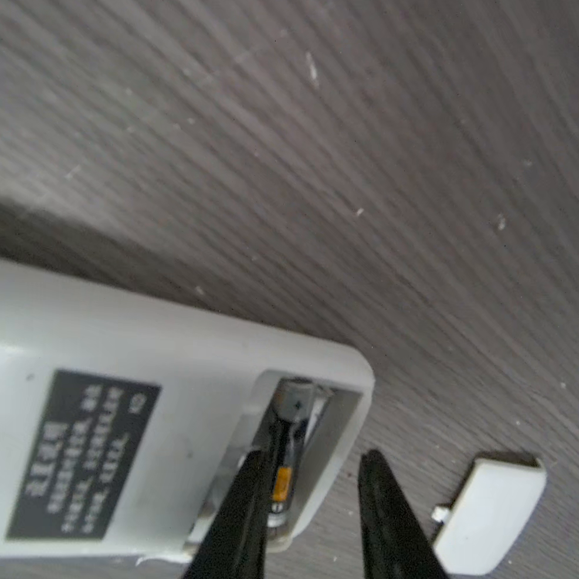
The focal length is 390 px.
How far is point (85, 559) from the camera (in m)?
0.105
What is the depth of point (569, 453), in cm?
14.9
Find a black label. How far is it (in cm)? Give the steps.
Location: (98, 409)
Opposite edges: (32, 446), (126, 475)
Apparent span = sqrt((126 - 32)**2 + (475 - 446)**2) = 98 px
True span ~ 1.7 cm
Distance from the camera = focal length * true span / apparent span = 390 * 1.7 / 98 = 6.8 cm
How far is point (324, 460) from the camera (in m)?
0.096
